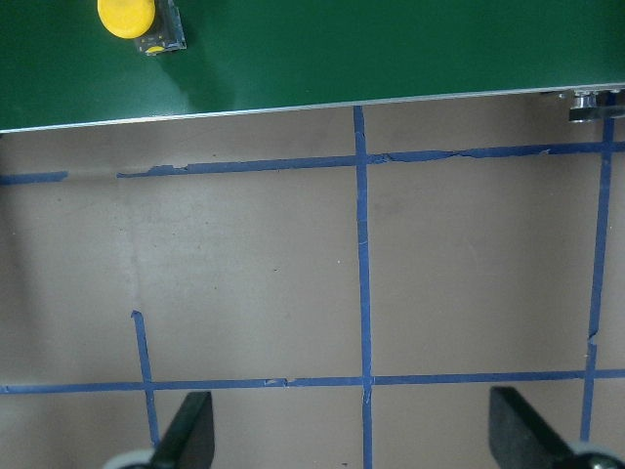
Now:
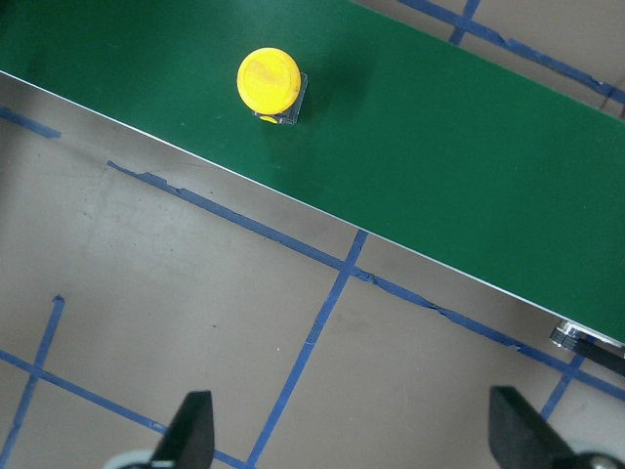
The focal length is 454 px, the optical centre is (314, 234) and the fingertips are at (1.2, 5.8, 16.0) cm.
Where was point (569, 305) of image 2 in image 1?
[575, 72]
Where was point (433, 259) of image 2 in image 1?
[429, 98]
